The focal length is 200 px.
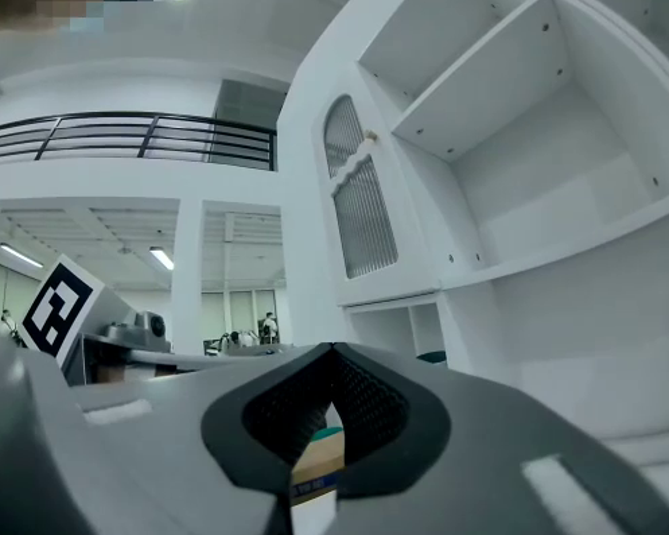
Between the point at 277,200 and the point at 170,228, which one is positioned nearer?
the point at 277,200

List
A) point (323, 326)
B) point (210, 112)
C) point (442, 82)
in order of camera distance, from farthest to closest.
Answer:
point (210, 112) → point (323, 326) → point (442, 82)

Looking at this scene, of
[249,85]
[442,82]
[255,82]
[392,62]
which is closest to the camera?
[442,82]

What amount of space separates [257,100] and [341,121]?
4.161 m

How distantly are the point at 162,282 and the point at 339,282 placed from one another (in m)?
5.792

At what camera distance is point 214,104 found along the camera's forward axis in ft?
7.061

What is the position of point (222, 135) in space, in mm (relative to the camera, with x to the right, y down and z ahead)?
(-1383, -1590, 2014)

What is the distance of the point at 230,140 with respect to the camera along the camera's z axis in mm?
2084

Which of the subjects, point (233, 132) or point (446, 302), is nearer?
point (446, 302)

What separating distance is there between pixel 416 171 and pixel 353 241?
0.208 metres

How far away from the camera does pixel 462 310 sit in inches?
12.04

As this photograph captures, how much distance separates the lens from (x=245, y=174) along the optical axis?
184.7 cm

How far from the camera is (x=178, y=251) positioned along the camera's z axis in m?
1.426

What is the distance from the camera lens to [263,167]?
7.209ft

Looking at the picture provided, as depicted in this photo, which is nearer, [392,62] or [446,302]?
[446,302]

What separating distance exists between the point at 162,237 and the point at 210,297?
3.067m

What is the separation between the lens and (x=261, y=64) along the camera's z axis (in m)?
2.334

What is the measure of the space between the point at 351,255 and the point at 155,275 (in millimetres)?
5331

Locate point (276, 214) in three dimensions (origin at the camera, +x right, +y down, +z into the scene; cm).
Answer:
(-62.8, -56.1, 210.7)

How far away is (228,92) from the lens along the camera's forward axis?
2710mm

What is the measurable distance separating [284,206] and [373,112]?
1575 mm

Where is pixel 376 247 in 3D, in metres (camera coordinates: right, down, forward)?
(0.084, -0.040, 0.403)

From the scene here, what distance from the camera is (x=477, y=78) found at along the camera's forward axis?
0.217m
